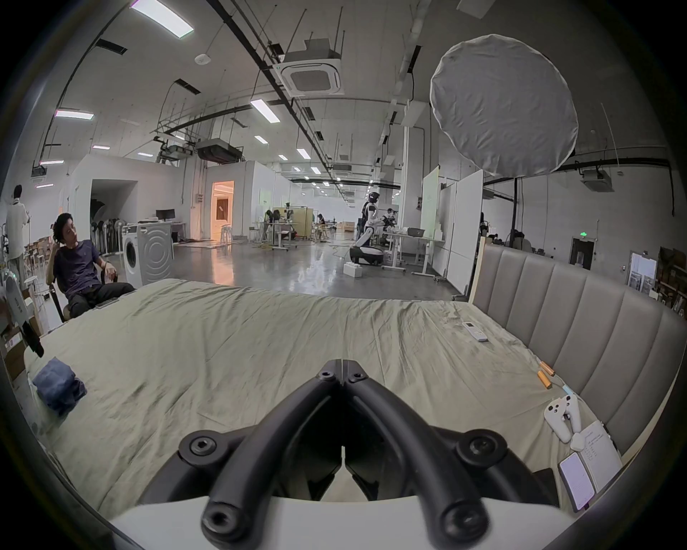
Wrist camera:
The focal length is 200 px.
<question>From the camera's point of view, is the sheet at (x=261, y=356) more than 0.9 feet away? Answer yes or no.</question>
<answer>Yes.</answer>
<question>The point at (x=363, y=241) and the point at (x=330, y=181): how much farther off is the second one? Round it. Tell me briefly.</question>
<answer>Roughly 9 feet.</answer>
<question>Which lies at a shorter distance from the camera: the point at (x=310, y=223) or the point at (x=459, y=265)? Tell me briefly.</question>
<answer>That's the point at (x=459, y=265).</answer>
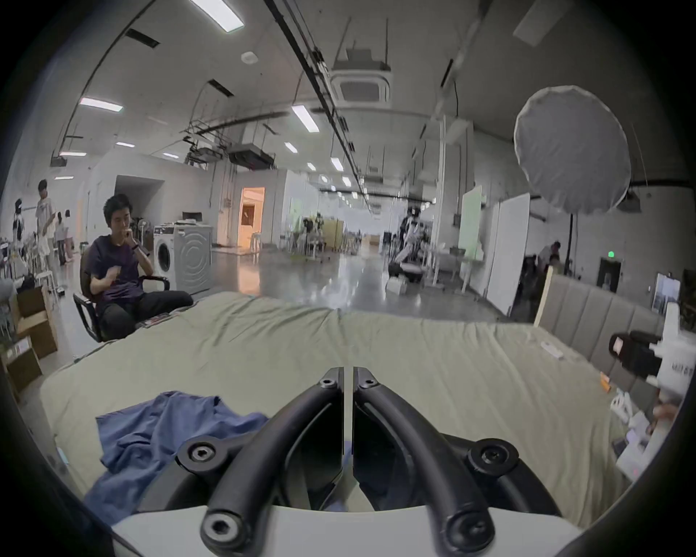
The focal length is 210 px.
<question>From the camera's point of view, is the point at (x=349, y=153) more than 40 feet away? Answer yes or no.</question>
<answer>No.</answer>
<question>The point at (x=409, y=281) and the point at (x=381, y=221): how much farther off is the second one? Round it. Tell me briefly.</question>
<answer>Roughly 11 feet.</answer>
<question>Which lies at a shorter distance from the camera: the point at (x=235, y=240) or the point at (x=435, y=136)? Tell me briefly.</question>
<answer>That's the point at (x=435, y=136).</answer>
